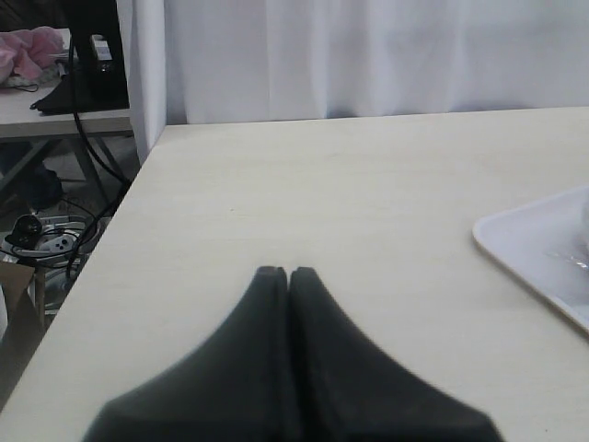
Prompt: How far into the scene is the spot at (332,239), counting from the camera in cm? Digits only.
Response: 43.2

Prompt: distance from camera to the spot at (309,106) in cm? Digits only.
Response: 66.9

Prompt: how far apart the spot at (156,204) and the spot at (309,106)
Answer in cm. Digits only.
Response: 28.5

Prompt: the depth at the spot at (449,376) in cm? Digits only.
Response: 30.5

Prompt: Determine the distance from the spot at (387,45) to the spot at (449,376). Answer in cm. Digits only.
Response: 46.6

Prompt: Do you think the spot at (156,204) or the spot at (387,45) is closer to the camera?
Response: spot at (156,204)

